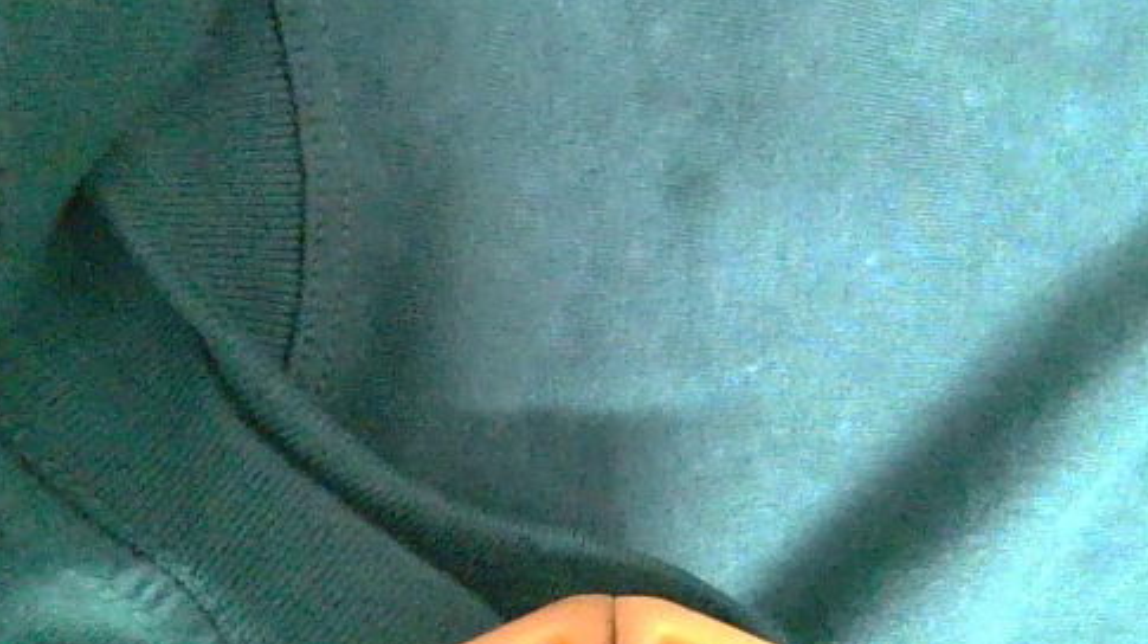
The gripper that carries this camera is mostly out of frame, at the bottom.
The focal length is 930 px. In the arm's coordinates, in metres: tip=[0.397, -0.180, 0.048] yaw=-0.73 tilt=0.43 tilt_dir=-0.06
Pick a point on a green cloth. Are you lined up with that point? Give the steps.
Green cloth: at (436, 183)
Spot straight below the gripper: (570, 576)
Offset right in the picture: about -0.011 m
Offset up in the picture: about 0.045 m
Picture right, in the arm's axes = (cos(yaw), sin(yaw)) = (cos(-0.73), sin(-0.73)) = (0.745, -0.667)
Picture up, in the arm's axes = (-sin(yaw), cos(yaw)) = (0.667, 0.745)
Move = offset right * picture right + offset up * picture up = -0.011 * (0.745, -0.667) + 0.045 * (0.667, 0.745) = (0.022, 0.041) m
Goal = tip + move = (0.397, -0.180) + (0.022, 0.041) = (0.419, -0.139) m
Length of the move = sqrt(0.022^2 + 0.041^2) = 0.047 m
Lined up (within 0.02 m)? 0.047 >= 0.02, so no
